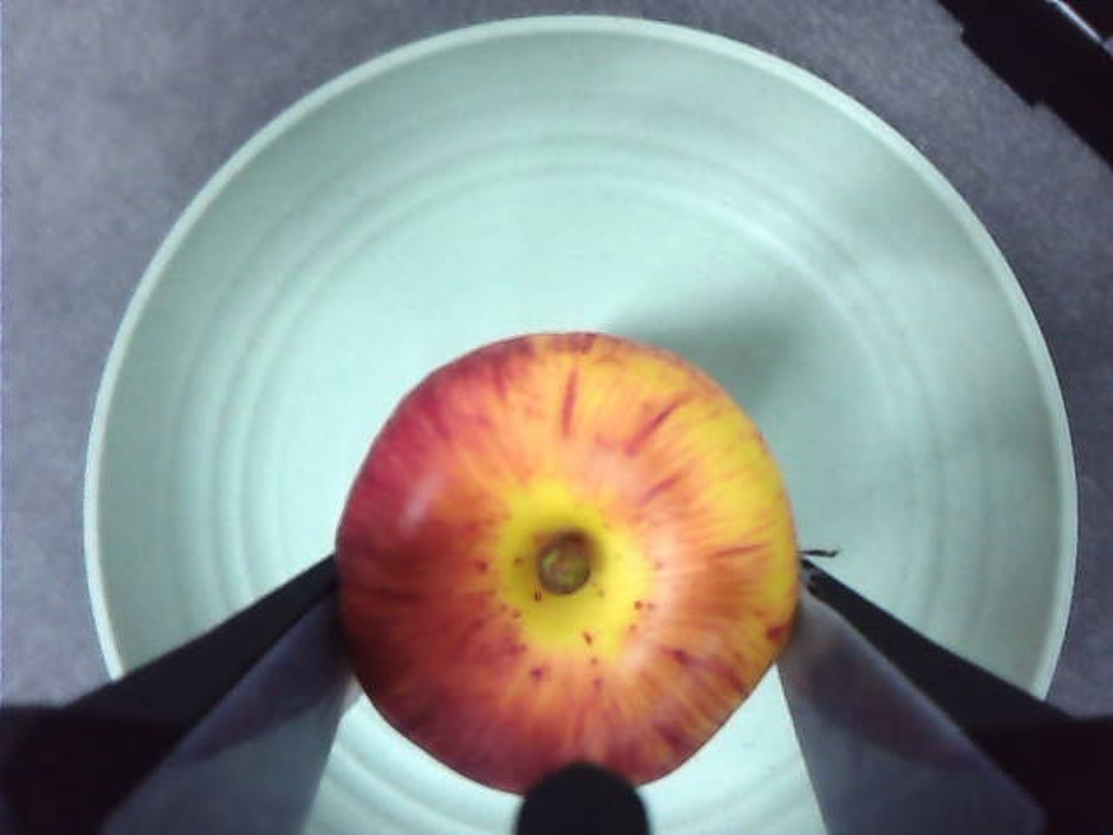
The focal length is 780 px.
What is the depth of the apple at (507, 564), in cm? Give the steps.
Real size ~ 6.6 cm
Edges: (339, 577), (795, 543)
Size in the image = sqrt((795 - 339)**2 + (577 - 543)**2) = 457 px
Distance from the camera = focal length * real size / size in the image = 780 * 6.6 / 457 = 11.3 cm
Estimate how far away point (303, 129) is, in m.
0.161
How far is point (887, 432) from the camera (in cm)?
16.8
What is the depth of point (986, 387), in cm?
16.1
